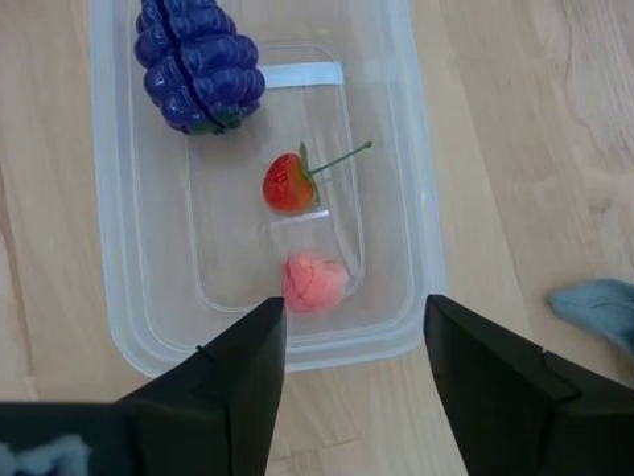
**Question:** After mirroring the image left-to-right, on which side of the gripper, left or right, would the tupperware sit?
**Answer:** right

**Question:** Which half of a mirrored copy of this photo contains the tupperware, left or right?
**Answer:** right

